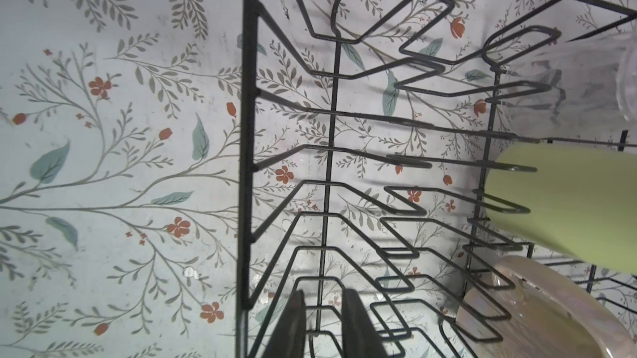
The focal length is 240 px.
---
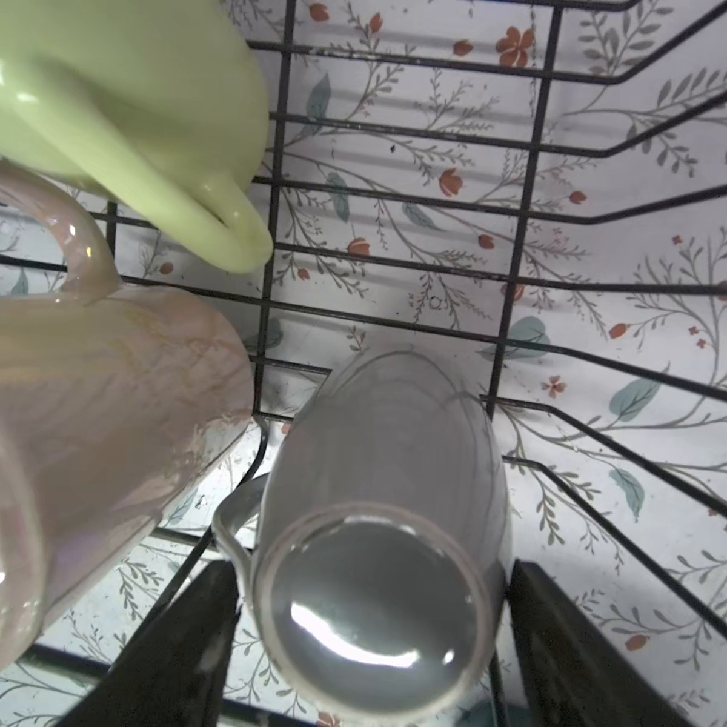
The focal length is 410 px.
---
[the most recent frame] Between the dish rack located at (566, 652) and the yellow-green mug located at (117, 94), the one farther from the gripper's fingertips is the yellow-green mug.
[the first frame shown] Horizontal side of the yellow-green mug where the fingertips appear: left
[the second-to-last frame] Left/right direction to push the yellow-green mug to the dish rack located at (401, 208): left.
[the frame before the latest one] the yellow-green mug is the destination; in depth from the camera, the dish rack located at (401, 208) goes closer
